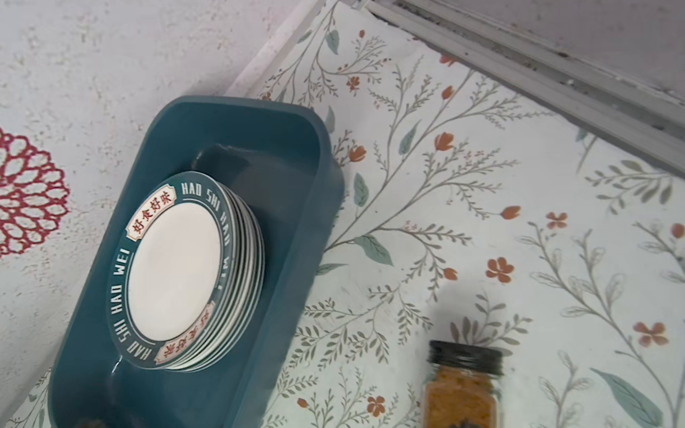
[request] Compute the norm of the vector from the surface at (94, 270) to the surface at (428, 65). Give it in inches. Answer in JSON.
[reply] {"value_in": 15.3}
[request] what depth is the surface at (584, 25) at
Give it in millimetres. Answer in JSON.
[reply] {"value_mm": 315}
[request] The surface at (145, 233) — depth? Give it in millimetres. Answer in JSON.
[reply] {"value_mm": 357}
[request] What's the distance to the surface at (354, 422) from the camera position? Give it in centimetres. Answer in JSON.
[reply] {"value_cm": 26.6}
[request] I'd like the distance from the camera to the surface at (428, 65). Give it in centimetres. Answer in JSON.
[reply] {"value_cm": 33.9}
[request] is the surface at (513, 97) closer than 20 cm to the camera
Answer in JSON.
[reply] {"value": false}
